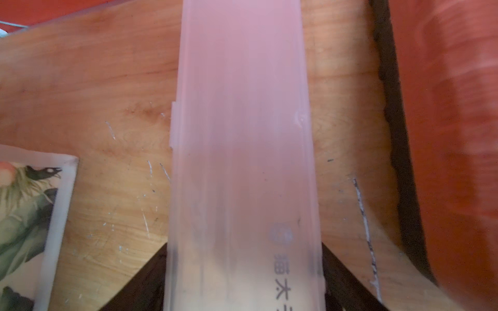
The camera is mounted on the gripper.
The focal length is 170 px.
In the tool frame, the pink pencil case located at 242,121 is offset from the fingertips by 0cm to the left, 6cm up and 4cm forward.
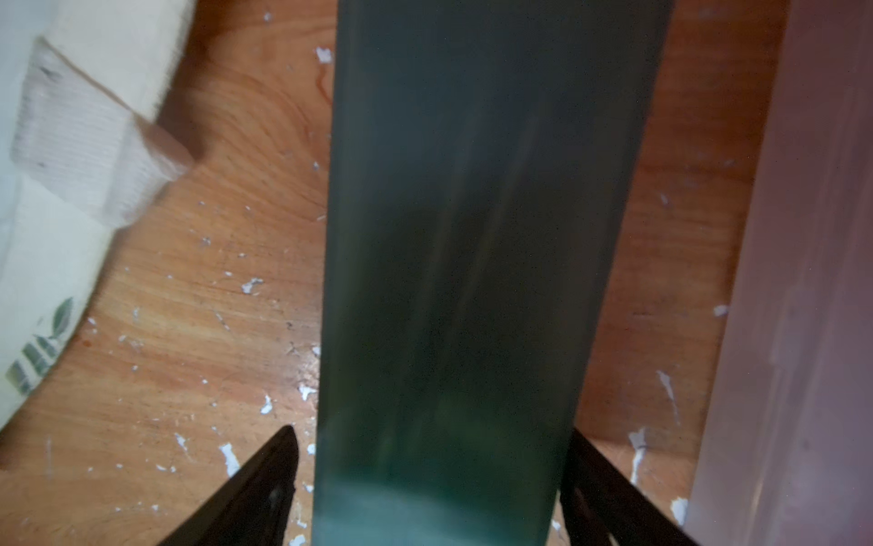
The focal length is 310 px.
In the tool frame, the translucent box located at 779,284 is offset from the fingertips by 10cm to the right, 5cm up and 1cm forward.
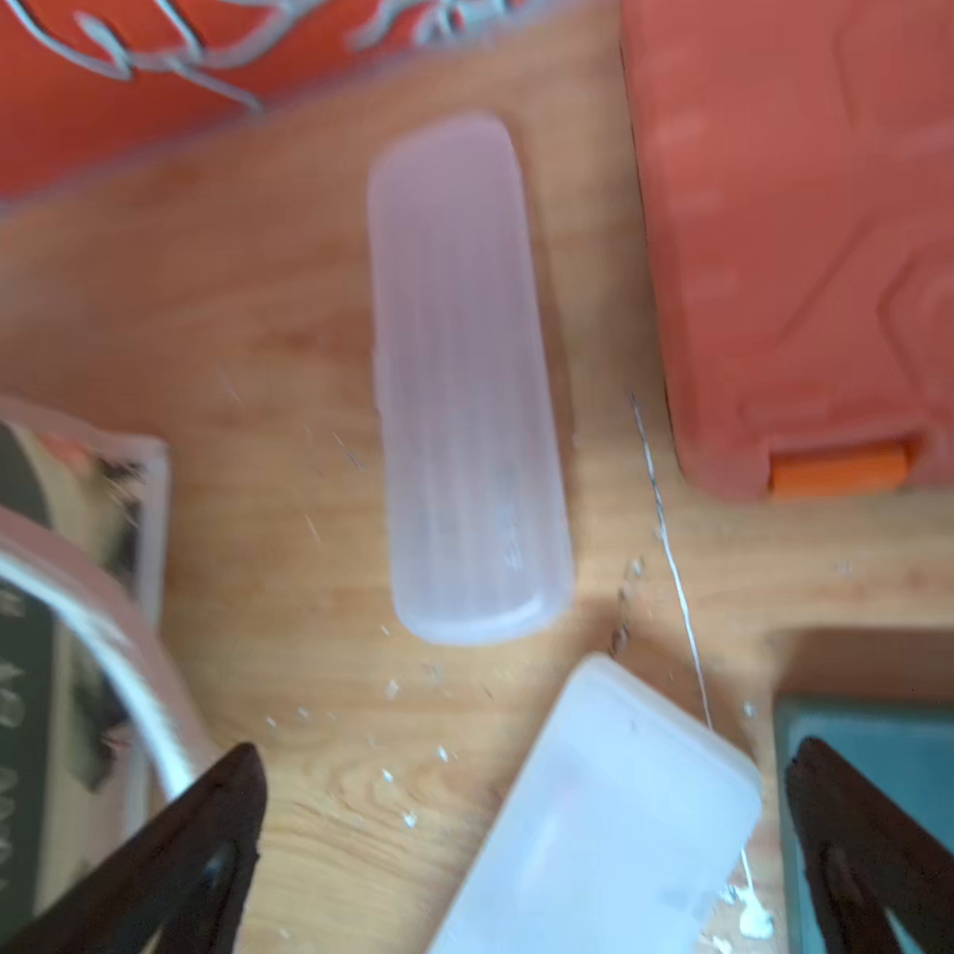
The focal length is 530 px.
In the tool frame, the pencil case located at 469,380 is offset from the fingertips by 3cm to the left, 1cm up and 17cm forward.
